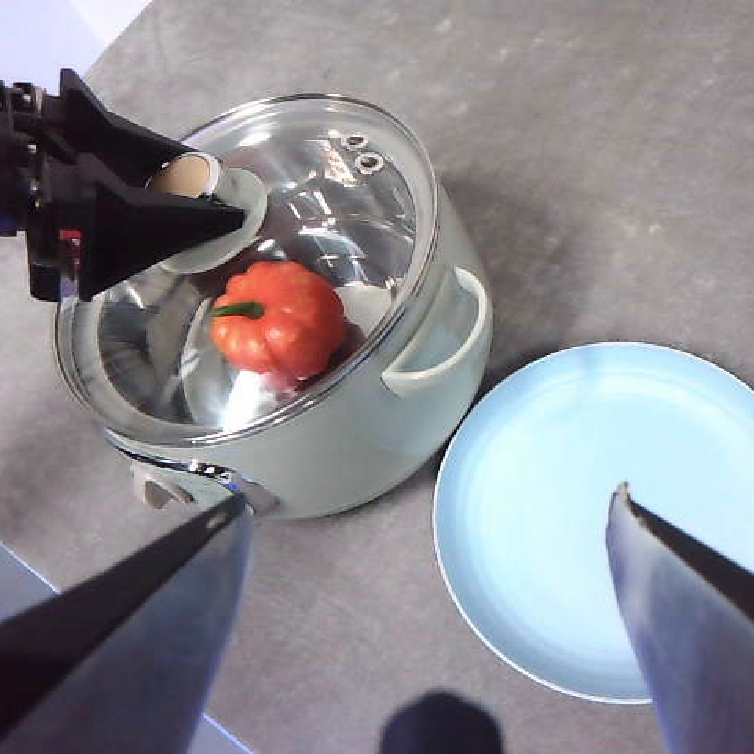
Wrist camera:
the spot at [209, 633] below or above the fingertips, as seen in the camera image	below
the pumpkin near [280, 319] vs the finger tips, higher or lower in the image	higher
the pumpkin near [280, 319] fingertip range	294 mm
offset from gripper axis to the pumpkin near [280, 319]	left by 86 mm, then down by 46 mm
